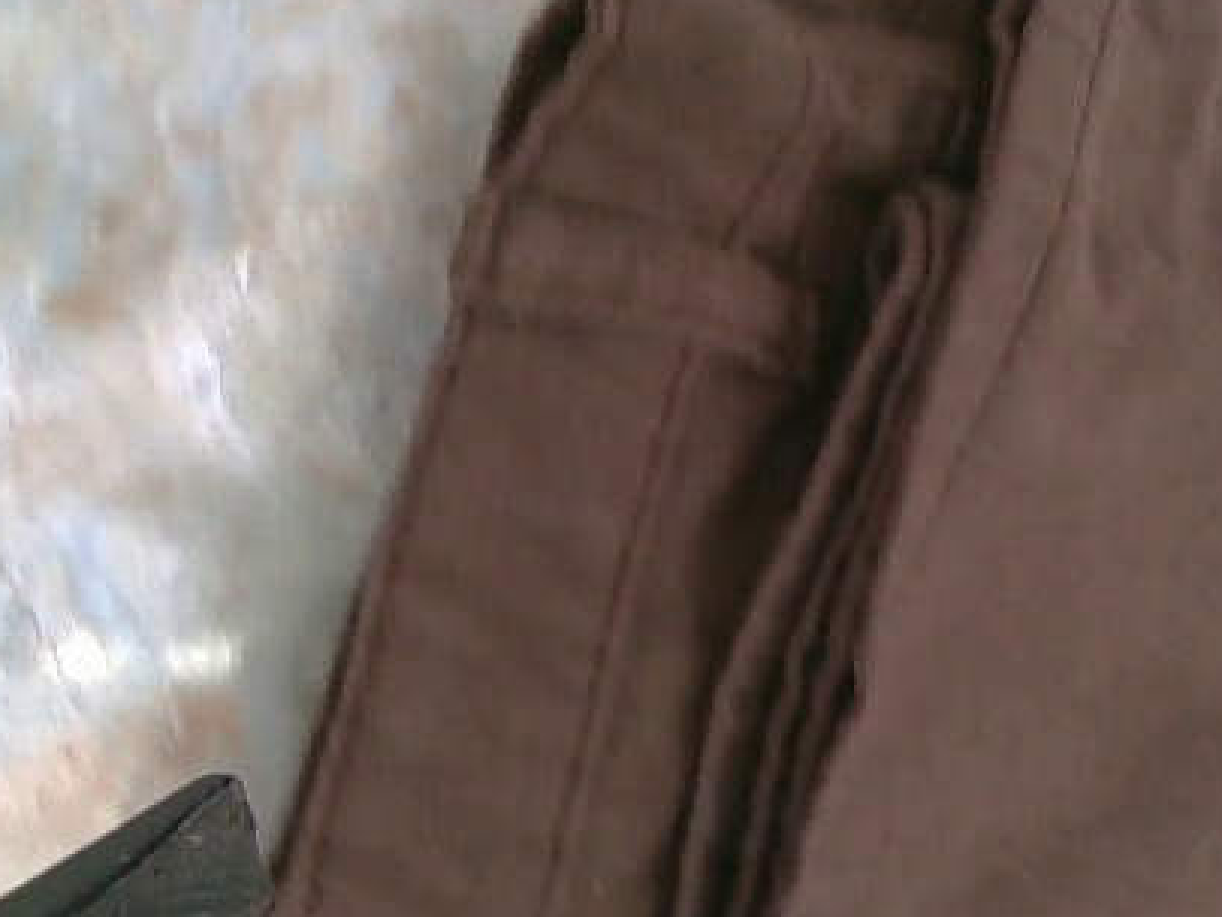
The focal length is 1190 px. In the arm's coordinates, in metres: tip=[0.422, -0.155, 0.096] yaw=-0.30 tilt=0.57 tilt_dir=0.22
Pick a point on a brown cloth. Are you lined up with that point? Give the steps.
Brown cloth: pixel (1021, 405)
Where the gripper would land: (527, 604)
Offset right in the image ≈ 0.066 m
Offset up in the image ≈ 0.021 m
Image right, in the arm's axes = (cos(yaw), sin(yaw)) = (cos(-0.30), sin(-0.30)) = (0.955, -0.296)
Image up, in the arm's axes = (-sin(yaw), cos(yaw)) = (0.296, 0.955)
Move = offset right × image right + offset up × image up = 0.066 × (0.955, -0.296) + 0.021 × (0.296, 0.955) = (0.069, 0.001) m
New position = tip + move = (0.422, -0.155) + (0.069, 0.001) = (0.491, -0.154) m
Distance to move = √(0.069² + 0.001²) = 0.069 m
Lined up (within 0.02 m)? 0.069 ≥ 0.02, so no
